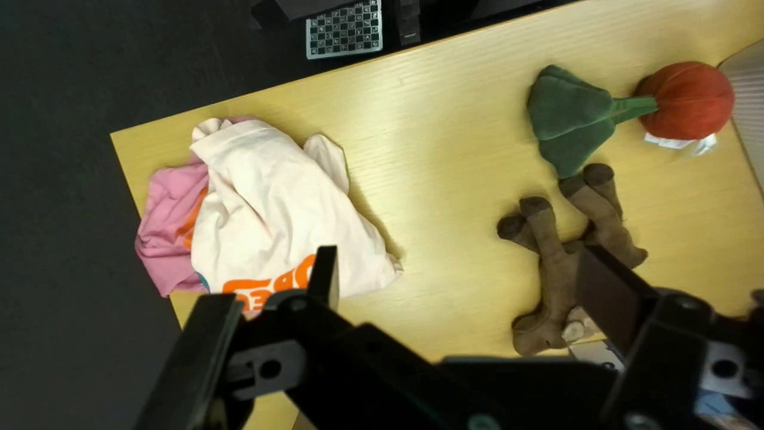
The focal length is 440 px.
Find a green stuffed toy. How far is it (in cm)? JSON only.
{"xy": [576, 112], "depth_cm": 47.1}
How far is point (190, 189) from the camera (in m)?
0.552
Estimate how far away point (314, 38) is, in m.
1.180
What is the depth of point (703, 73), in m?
0.430
